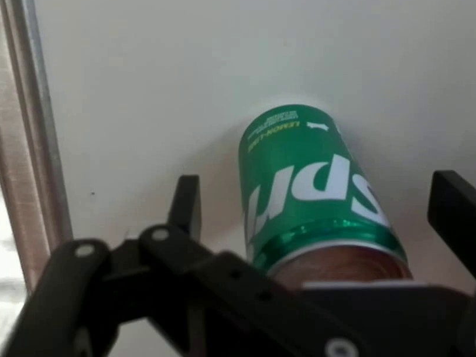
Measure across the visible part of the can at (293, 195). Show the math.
Physical size ~ 5.1 cm
Opposite edges: (242, 200), (370, 188)
Apparent size = sqrt((370 - 242)**2 + (200 - 188)**2) = 129 px
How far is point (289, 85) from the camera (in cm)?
21.5
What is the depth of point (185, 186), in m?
0.15
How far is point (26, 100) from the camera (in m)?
0.21
